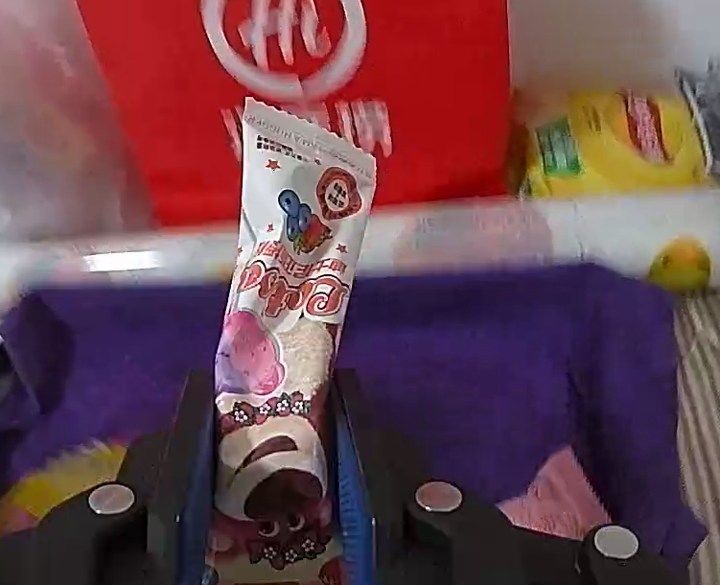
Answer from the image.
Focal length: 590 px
(1) Pick the nearer of the purple cloth at <521, 358> and the yellow packet at <616, 137>.
Solution: purple cloth
(2) Say the depth of pixel <676, 14>. Use inches. Just the number.
Solution: 13.7
(3) Can you tell how far pixel <501, 285> is from the camera, in inches? Just the number.
Solution: 11.5
(4) Guess how far pixel <588, 110> is from the lens. Use inches. Just the number.
Solution: 14.4
(5) Of pixel <306, 94> and pixel <557, 406>, which sits deeper in the scene?
Solution: pixel <306, 94>
(6) How far would I have to move to get from the yellow packet at <616, 137> to pixel <336, 184> in a straight line, in inches? Just the number.
Solution: 11.6
(7) From the camera's point of view, is pixel <196, 64> or pixel <336, 184> farther away?
Solution: pixel <196, 64>
